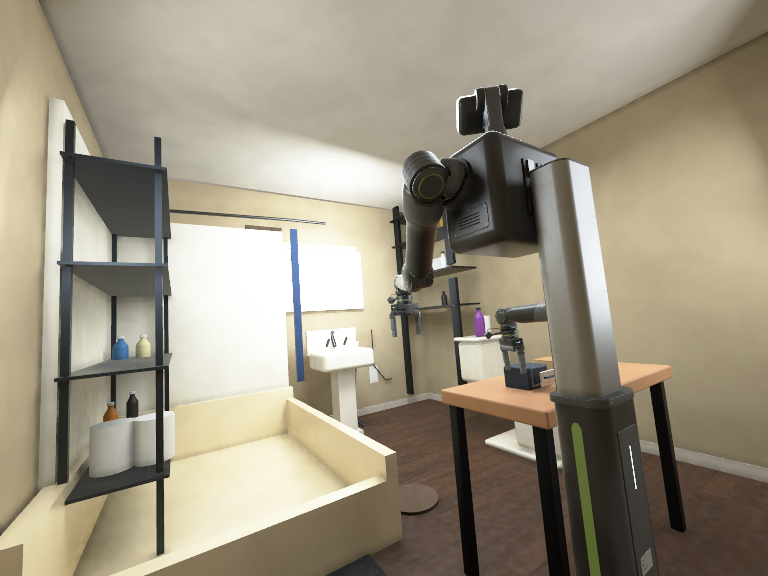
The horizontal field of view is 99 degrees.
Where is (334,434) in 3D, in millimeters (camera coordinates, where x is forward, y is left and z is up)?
(2188, 332, -983)

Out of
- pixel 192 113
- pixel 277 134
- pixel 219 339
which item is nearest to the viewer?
pixel 192 113

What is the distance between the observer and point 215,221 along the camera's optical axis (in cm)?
330.0

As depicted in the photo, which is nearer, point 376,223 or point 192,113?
point 192,113

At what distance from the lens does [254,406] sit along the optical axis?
2.998 m

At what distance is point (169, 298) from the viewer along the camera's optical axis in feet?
9.221

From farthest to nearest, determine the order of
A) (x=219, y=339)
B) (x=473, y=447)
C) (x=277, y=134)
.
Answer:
(x=219, y=339), (x=473, y=447), (x=277, y=134)

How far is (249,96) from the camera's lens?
2101mm

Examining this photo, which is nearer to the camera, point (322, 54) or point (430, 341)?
point (322, 54)

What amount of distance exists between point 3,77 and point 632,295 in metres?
3.544

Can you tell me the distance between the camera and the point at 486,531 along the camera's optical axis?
165.8 centimetres

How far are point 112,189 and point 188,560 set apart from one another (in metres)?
1.868

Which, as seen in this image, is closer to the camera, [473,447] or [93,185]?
[93,185]

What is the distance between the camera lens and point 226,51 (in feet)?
5.746

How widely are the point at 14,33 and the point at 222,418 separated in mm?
2654

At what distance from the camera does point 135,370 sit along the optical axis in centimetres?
150.6

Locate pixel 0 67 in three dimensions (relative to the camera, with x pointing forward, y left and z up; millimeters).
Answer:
(1104, 1299, 747)

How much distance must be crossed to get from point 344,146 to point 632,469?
277.5 cm

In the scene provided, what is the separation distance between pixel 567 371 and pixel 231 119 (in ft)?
8.493

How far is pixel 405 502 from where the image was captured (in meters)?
1.942

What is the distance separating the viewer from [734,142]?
2006mm

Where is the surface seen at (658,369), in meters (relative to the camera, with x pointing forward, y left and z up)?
(1.533, -1.290, -0.383)

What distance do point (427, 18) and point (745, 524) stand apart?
2.926 meters
